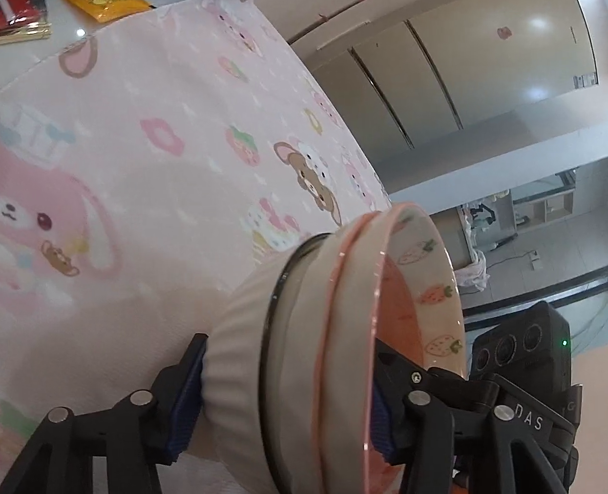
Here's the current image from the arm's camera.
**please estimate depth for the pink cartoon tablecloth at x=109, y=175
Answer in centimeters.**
10.3

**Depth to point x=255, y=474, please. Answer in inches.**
2.6

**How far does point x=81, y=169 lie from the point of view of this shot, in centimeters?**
9.2

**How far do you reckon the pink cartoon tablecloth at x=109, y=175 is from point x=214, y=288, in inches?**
2.8

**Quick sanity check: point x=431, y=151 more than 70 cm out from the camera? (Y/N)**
Y.

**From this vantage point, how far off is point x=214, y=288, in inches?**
5.4

